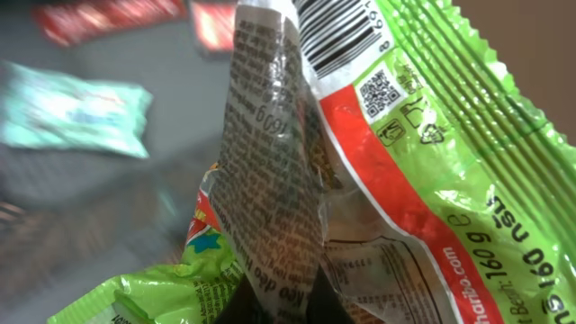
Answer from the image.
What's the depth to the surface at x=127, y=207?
0.376 meters
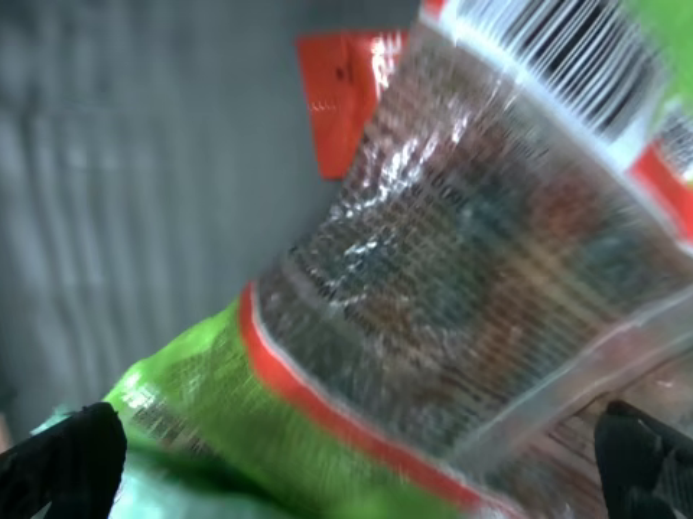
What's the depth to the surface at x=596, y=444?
0.093 meters
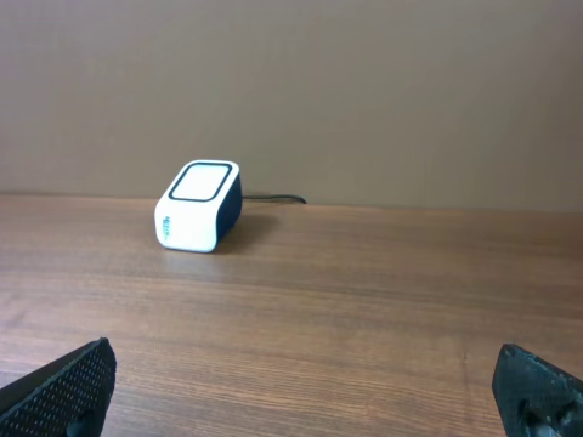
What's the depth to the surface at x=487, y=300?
0.394 meters
